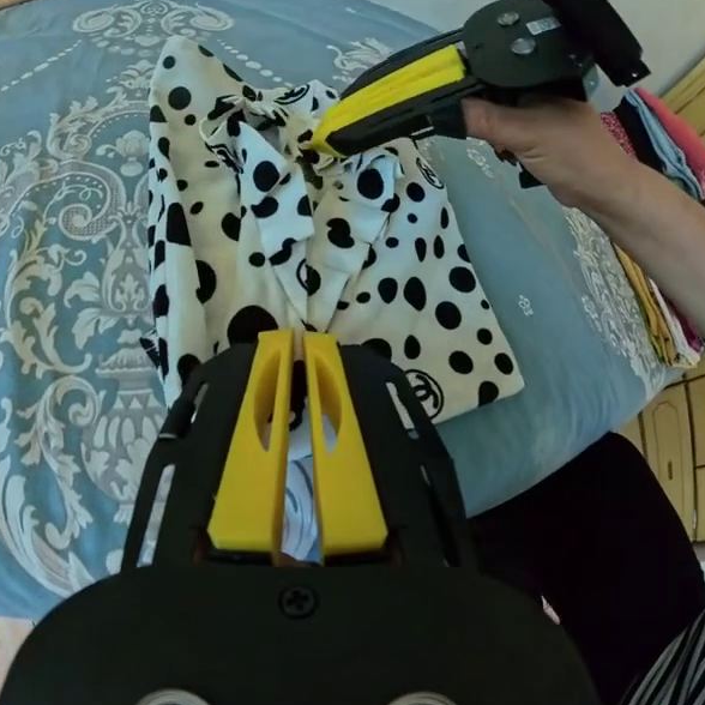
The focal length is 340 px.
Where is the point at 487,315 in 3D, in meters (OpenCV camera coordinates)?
(0.123, -0.033, 0.297)

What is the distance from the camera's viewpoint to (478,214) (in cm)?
36.9

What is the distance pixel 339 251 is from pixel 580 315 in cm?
36.8

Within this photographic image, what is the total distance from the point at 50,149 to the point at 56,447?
255 mm

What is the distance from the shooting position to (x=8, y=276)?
0.15 metres

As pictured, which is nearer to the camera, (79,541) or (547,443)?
(79,541)

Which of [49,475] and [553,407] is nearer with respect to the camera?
[49,475]

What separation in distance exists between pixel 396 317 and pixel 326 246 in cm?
7.4

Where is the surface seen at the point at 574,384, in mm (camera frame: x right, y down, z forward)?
(267, 37, 361)

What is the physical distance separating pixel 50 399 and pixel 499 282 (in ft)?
1.32

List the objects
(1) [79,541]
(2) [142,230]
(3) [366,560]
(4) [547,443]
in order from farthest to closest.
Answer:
(4) [547,443]
(2) [142,230]
(1) [79,541]
(3) [366,560]

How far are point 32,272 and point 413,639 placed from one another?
0.27 metres

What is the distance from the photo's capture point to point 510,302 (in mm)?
341

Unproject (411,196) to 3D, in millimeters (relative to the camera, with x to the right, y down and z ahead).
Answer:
(56, -137, 282)

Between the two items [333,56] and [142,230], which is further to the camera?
[333,56]

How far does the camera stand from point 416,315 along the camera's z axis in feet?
0.88

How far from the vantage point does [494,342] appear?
287 mm

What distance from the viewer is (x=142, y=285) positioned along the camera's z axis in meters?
0.20

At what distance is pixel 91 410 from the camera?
15.9cm

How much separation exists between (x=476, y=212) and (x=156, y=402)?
37.8 centimetres

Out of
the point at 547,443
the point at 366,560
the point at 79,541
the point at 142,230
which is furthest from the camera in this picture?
the point at 547,443

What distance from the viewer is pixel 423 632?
44 mm

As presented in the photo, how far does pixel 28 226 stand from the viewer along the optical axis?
0.16 m
